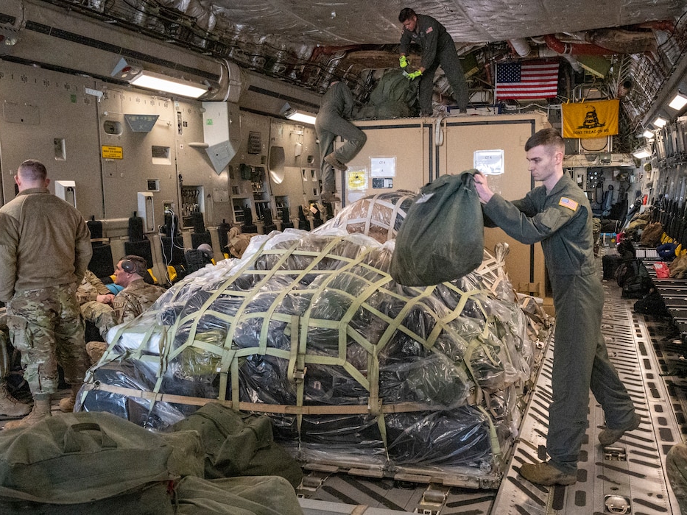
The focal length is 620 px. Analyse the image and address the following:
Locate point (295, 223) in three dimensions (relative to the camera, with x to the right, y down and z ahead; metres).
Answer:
(-1.01, -0.73, 13.20)

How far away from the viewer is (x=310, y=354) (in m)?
3.90

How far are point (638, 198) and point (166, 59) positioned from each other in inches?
650

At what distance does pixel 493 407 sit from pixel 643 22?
27.2 ft

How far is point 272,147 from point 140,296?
689cm

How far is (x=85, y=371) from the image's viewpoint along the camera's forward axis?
5.87m

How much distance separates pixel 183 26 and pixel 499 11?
451 cm

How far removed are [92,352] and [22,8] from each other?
361cm

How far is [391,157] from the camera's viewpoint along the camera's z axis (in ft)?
24.6

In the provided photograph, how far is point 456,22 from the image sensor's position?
9.57 metres

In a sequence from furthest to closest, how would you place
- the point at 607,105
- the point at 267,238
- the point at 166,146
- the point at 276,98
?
the point at 607,105, the point at 276,98, the point at 166,146, the point at 267,238

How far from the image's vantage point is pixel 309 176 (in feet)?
46.5

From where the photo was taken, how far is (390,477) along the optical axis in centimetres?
379

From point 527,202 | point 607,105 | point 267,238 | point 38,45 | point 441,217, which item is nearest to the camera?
point 441,217

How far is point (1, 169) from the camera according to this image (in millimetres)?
6677

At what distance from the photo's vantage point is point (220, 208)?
417 inches

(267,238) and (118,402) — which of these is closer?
(118,402)

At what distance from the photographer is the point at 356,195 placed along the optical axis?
25.1ft

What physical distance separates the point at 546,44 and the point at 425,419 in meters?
11.3

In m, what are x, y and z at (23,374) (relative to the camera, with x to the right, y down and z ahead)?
(-2.79, 1.02, 5.45)

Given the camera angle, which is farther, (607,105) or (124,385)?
(607,105)

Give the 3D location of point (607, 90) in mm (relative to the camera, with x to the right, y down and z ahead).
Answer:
(7936, -5007, 18627)
